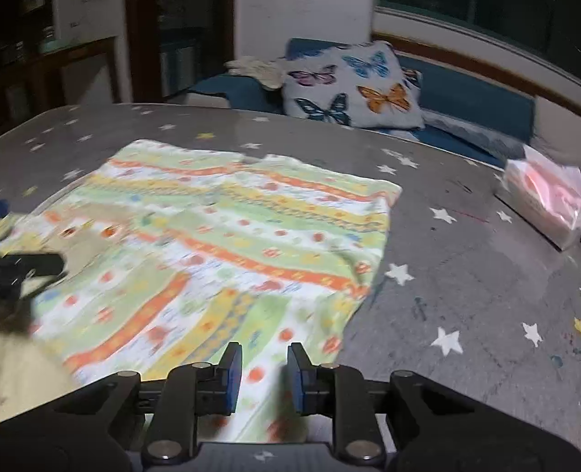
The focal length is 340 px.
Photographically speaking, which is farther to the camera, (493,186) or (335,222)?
(493,186)

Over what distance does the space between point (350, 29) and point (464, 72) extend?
2.271 feet

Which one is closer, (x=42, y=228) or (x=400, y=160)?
(x=42, y=228)

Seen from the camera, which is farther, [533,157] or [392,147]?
[392,147]

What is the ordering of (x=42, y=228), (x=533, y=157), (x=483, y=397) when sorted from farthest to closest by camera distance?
(x=533, y=157), (x=42, y=228), (x=483, y=397)

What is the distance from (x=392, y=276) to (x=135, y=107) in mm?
583

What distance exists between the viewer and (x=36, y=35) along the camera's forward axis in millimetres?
1839

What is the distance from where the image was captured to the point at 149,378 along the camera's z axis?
0.163 m

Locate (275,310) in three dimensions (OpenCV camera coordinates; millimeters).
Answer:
(-9, 46, 204)

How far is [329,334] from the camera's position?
0.191m

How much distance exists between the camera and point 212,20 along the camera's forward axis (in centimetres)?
333.3

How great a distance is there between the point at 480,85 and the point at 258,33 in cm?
128.8

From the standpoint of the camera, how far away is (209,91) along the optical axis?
1222 mm

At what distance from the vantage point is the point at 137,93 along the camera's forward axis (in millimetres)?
2248

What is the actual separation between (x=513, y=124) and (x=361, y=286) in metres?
1.826

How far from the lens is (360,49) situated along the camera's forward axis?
1462 mm

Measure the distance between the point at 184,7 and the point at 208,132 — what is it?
4.001m

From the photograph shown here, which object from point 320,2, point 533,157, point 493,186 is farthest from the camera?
point 320,2

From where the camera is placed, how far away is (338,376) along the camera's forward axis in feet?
0.294

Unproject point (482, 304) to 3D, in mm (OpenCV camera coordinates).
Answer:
(156, 51, 238)

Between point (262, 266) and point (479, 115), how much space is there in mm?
1773

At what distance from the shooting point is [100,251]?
0.243m

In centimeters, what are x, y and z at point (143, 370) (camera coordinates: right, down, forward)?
(-8.3, 7.5, 16.8)
